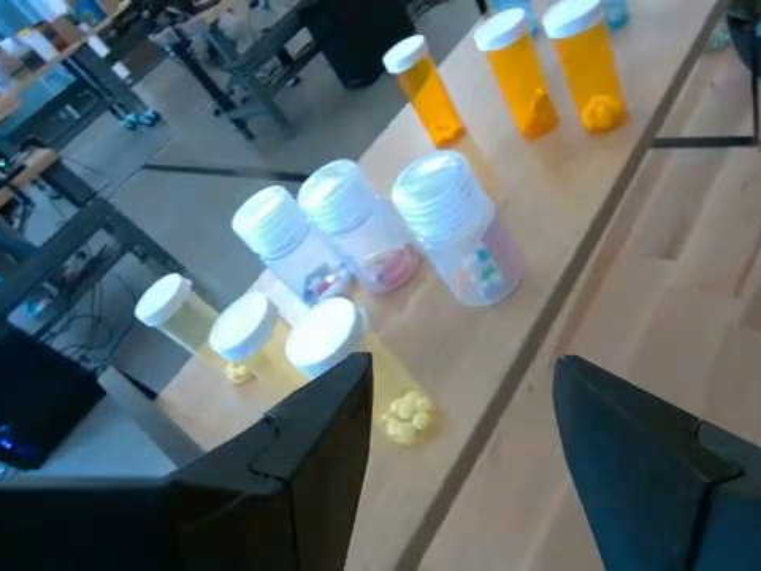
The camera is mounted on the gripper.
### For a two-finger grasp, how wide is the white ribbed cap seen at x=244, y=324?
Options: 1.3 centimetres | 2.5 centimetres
2.5 centimetres

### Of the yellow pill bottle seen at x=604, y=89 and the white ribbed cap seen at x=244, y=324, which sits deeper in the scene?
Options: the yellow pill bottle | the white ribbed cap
the yellow pill bottle

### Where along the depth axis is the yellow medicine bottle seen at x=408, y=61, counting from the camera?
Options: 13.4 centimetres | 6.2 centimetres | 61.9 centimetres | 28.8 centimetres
28.8 centimetres

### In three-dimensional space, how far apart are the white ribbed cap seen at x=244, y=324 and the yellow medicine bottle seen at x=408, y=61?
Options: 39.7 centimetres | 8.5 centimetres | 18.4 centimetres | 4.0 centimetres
18.4 centimetres

